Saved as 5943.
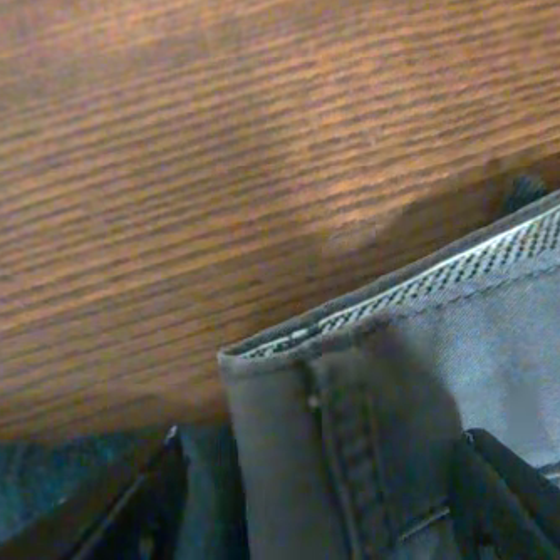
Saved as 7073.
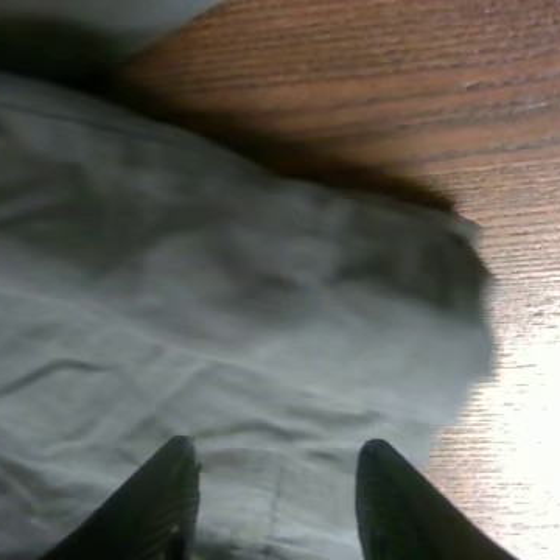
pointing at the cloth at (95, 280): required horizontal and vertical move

Slide 0.059 m left and 0.002 m up.

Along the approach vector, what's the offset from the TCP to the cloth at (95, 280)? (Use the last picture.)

Around 0.077 m to go.

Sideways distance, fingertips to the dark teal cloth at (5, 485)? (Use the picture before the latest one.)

0.057 m left, roughly.

